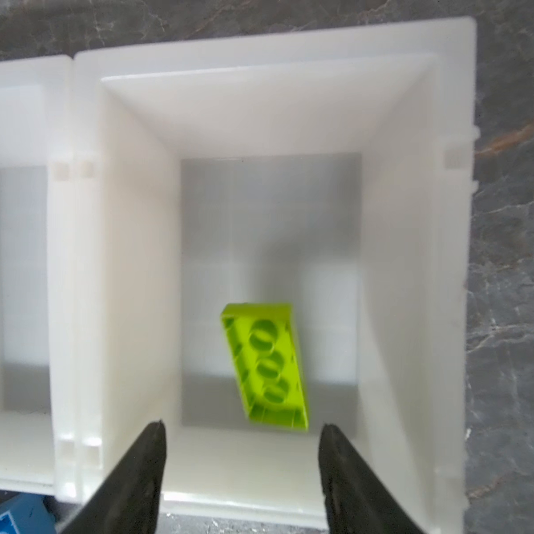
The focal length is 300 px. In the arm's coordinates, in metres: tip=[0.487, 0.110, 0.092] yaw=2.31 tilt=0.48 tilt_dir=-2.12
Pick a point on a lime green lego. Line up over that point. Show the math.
Lime green lego: at (264, 365)
Going straight down, the gripper lands at: (253, 385)
Gap right in the image: about 0.005 m
Gap up in the image: about 0.010 m
Image right, in the arm's axes = (cos(yaw), sin(yaw)) = (cos(2.31), sin(2.31)) = (-0.674, 0.739)
Image up, in the arm's axes = (-sin(yaw), cos(yaw)) = (-0.739, -0.674)
Move = gap right * image right + gap up * image up = 0.005 * (-0.674, 0.739) + 0.010 * (-0.739, -0.674) = (-0.011, -0.003) m
New position = tip + move = (0.487, 0.110) + (-0.011, -0.003) = (0.476, 0.107) m
Length of the move = sqrt((-0.011)^2 + (-0.003)^2) = 0.011 m
Lined up to begin with (within 0.02 m)? 0.011 < 0.02, so yes
